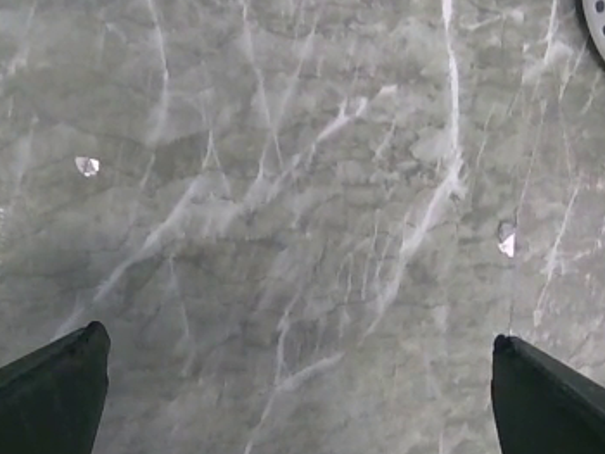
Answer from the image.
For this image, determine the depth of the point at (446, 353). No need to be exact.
The camera is 276 mm from the point at (446, 353).
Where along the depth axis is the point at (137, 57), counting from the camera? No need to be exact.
Looks like 227 mm.
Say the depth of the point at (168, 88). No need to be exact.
Somewhere near 231 mm.
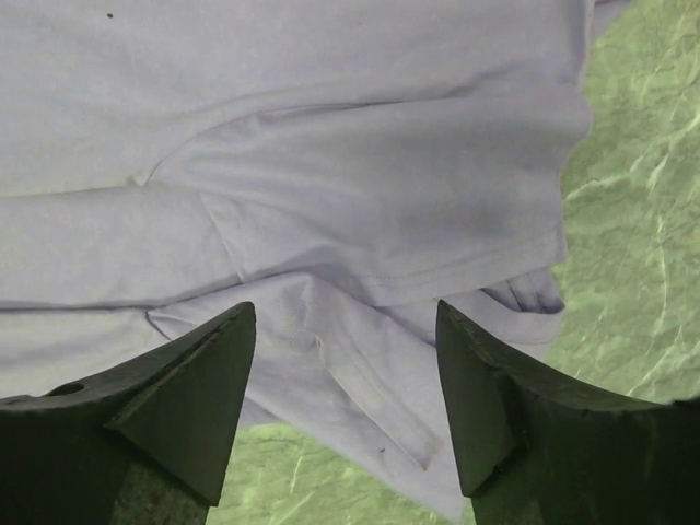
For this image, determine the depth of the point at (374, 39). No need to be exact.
The camera is 211 mm from the point at (374, 39).
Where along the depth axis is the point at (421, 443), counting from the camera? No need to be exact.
Looks like 288 mm.
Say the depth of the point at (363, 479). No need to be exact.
Somewhere near 291 mm.
